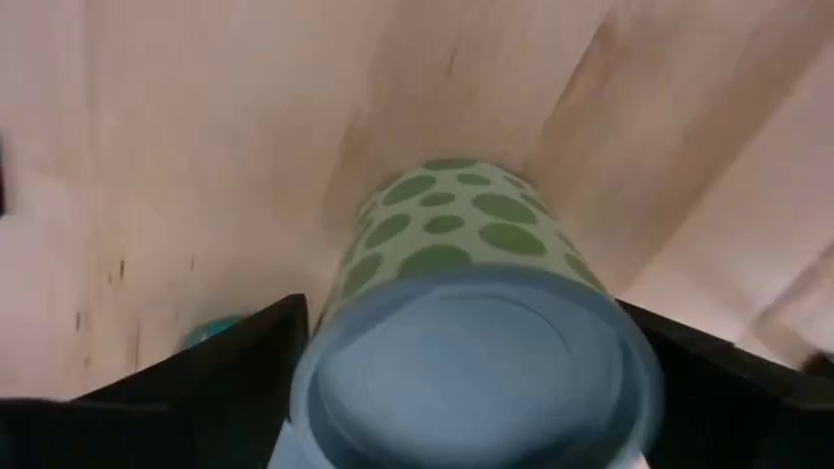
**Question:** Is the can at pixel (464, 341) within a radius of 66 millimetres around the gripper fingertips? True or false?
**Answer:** true

